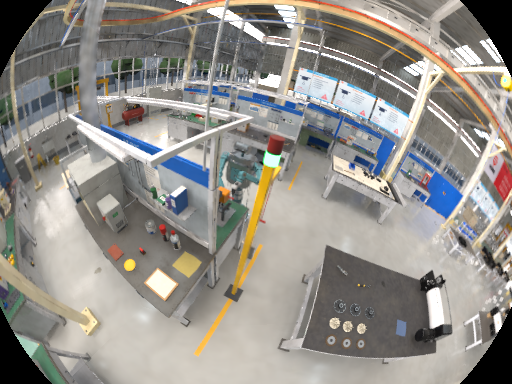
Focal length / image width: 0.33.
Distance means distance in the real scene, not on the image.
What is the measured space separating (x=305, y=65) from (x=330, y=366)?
1968.2cm

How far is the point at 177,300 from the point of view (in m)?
1.053

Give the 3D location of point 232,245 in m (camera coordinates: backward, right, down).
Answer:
(-2.355, -0.341, 0.777)

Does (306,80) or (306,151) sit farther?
(306,151)

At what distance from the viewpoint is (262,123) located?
4384mm

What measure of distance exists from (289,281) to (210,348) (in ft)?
4.776

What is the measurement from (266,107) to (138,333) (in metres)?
5.196

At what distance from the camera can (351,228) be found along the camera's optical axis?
3.371m

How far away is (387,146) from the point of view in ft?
18.285

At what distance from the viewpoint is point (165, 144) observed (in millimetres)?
4766

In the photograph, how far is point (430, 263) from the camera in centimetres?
269.5

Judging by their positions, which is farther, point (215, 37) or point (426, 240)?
point (215, 37)

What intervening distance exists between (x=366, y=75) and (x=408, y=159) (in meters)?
12.195

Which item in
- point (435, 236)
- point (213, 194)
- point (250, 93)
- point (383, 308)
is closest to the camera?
point (213, 194)

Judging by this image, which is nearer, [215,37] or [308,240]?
[308,240]

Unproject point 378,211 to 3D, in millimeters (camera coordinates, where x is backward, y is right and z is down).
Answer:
(-4158, 3706, 590)

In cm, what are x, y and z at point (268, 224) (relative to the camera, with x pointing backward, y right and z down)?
(-305.8, 23.0, 59.7)

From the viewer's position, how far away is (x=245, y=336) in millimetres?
1505

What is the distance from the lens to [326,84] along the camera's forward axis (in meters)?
4.417

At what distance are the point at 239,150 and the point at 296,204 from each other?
2159mm

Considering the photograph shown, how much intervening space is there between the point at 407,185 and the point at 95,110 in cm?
923.0

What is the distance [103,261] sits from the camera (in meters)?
1.670

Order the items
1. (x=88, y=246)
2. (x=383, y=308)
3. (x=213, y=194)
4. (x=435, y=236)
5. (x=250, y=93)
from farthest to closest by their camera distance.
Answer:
1. (x=250, y=93)
2. (x=435, y=236)
3. (x=88, y=246)
4. (x=383, y=308)
5. (x=213, y=194)
